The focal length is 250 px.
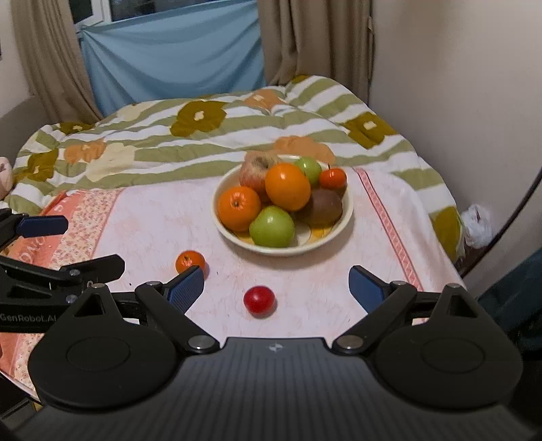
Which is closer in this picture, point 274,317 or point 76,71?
point 274,317

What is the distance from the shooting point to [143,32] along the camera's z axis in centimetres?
108.9

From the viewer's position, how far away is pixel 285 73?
1.201m

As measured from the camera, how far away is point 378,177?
41.7 centimetres

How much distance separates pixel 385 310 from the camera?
0.070 m

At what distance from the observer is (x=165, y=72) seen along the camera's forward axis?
1.297 m

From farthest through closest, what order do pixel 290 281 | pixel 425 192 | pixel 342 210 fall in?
1. pixel 425 192
2. pixel 342 210
3. pixel 290 281

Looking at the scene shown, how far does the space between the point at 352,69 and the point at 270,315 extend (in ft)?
4.836

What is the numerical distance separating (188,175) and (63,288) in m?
0.698

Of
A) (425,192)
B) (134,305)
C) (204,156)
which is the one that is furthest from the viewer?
(204,156)

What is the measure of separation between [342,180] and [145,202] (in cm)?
32.8

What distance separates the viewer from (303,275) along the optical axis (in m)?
0.295

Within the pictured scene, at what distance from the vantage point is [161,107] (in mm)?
1079

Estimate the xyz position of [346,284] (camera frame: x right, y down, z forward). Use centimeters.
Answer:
(8.5, 8.9, 28.2)

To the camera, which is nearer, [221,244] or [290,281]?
[290,281]

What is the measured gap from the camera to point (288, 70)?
1.182 m

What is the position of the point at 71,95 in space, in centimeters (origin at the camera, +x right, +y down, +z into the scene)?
(-126.6, -70.6, 107.9)

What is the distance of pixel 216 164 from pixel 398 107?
3.150 feet

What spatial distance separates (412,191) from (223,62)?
1.399m

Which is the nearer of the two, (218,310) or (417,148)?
(218,310)

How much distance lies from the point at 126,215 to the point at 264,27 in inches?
46.88

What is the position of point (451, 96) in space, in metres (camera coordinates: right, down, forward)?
(0.682, -0.432, 0.725)

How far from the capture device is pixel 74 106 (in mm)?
1142
